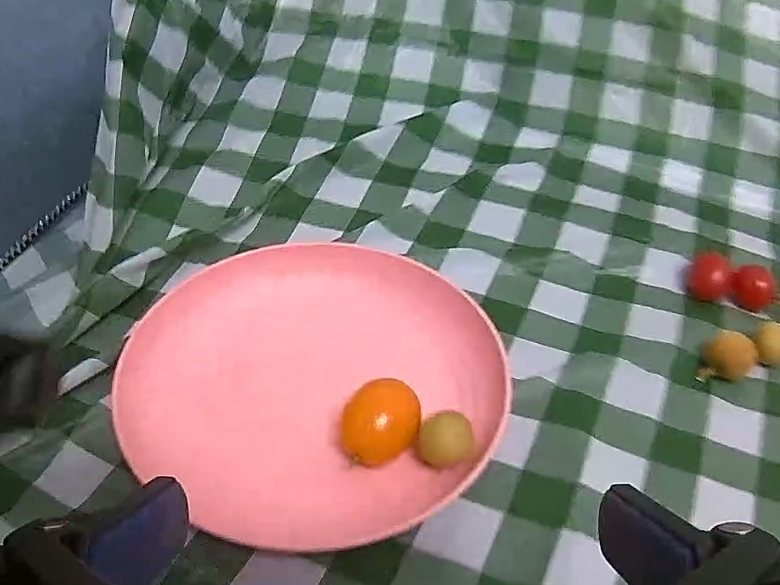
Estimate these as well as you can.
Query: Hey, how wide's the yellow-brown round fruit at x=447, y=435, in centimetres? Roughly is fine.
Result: 3 cm
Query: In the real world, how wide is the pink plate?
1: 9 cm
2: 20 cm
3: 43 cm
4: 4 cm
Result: 2
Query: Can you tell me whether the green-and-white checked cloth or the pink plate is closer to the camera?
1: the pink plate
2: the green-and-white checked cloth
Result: 1
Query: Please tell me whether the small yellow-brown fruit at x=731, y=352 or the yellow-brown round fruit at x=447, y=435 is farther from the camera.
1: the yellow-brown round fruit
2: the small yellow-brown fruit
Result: 2
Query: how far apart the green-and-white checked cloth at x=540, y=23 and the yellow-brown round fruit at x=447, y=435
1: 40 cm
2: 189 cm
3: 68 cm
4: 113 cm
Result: 1
